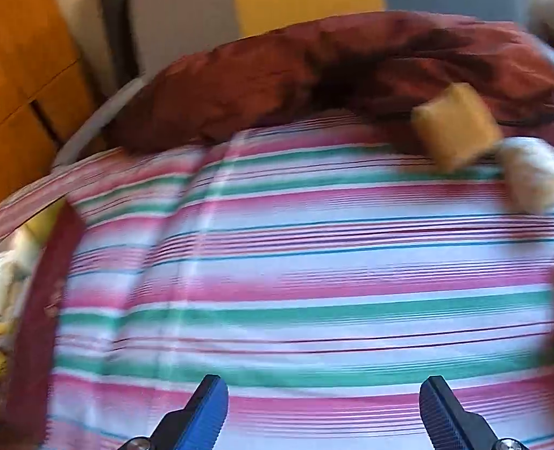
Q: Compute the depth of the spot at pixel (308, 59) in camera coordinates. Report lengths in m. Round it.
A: 0.34 m.
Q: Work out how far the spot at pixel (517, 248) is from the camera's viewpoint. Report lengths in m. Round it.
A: 0.21 m.
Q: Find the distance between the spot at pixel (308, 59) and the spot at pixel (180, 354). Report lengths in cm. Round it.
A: 32 cm.
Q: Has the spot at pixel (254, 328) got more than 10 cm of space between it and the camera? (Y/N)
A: Y.
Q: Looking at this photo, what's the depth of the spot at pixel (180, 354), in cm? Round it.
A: 22 cm.
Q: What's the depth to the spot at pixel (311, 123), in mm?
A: 379 mm.
